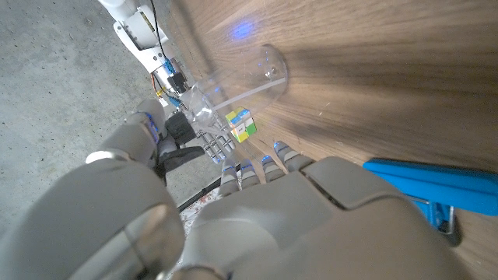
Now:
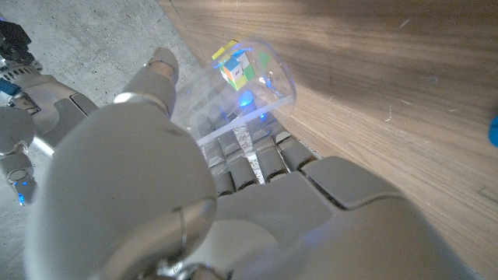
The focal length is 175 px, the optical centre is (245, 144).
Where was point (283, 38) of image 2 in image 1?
[270, 111]
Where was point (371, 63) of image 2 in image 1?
[313, 131]
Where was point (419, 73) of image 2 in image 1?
[334, 139]
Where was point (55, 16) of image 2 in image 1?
[118, 79]
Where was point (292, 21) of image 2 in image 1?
[273, 102]
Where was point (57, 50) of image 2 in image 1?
[111, 101]
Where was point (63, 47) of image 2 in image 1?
[116, 99]
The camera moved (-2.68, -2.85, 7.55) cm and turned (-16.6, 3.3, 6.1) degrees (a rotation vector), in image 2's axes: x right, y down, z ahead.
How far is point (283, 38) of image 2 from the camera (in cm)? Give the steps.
Match in image 1: (270, 111)
Lens distortion: small, but non-square pixels can throw off triangulation
Estimated depth ≈ 19.5 cm
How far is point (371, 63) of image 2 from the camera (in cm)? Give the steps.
Match in image 1: (313, 131)
Lens distortion: small, but non-square pixels can throw off triangulation
Estimated depth ≈ 13.0 cm
